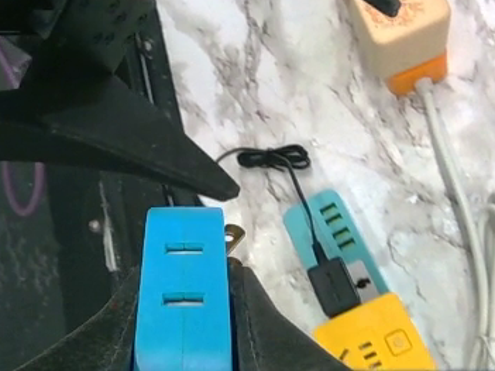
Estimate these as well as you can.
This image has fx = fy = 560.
the teal power strip offset from the fingertips along pointing direction	179 millimeters
forward distance from fingertips along the approach axis to the cream cube socket	256 millimeters
required lateral move for the cream cube socket	right
the teal power strip sideways distance from gripper	right 94 millimeters
